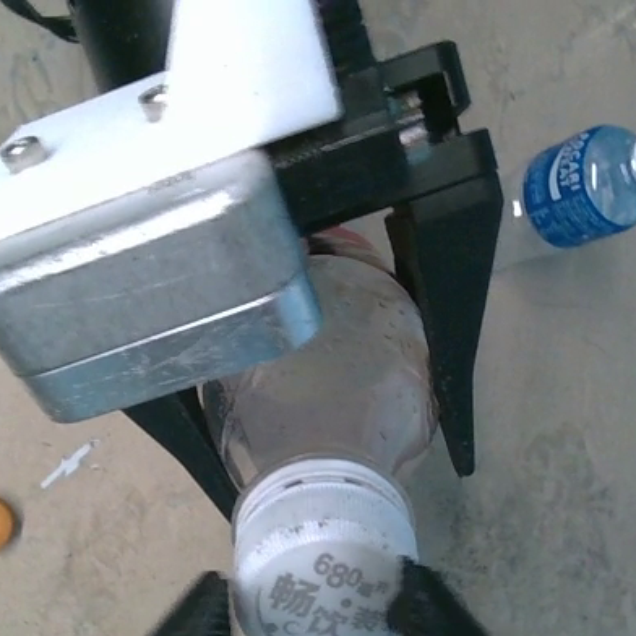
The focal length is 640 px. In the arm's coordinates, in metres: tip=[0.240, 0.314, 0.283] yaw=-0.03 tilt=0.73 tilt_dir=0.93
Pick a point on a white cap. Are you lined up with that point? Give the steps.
White cap: pixel (323, 584)
Spot straight below the gripper: (307, 598)
Error right in the picture ≈ 0.002 m
Error up in the picture ≈ 0.002 m
Picture right, in the arm's axes = (cos(yaw), sin(yaw)) = (cos(-0.03), sin(-0.03)) = (1.000, -0.030)
Picture up, in the arm's axes = (-sin(yaw), cos(yaw)) = (0.030, 1.000)
Move = error right · picture right + error up · picture up = 0.002 · (1.000, -0.030) + 0.002 · (0.030, 1.000) = (0.002, 0.002) m
Goal = tip + move = (0.240, 0.314) + (0.002, 0.002) = (0.242, 0.316) m
Length of the move = √(0.002² + 0.002²) = 0.003 m
Lined up (within 0.02 m)? 0.003 < 0.02, so yes
